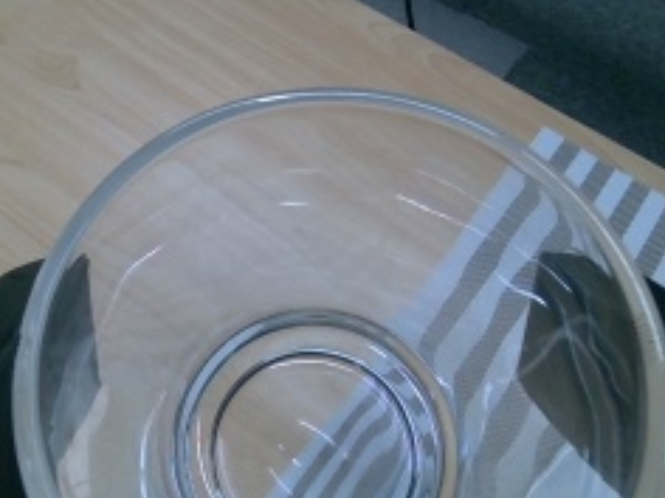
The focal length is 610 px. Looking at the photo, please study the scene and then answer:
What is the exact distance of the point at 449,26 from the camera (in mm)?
1398

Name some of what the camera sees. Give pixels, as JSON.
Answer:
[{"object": "clear drinking glass", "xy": [339, 355]}]

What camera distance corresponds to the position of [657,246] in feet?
1.198

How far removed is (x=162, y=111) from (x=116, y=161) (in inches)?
1.78

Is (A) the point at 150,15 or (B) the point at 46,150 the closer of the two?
(B) the point at 46,150

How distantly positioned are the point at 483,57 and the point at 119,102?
1.145 metres

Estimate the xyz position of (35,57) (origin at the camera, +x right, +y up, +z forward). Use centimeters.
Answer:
(-19.3, 12.5, 37.5)

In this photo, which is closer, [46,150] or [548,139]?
[46,150]

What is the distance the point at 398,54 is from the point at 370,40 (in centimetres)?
2.2

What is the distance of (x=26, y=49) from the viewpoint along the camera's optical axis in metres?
0.378

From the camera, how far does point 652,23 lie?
4.823 ft

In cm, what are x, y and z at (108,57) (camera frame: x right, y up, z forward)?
(-14.6, 12.5, 38.2)

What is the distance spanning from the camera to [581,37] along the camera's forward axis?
1424mm

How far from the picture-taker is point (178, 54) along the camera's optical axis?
0.391 m

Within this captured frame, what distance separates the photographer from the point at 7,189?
1.075 ft

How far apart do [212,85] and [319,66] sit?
0.235 feet

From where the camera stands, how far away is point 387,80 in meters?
0.403
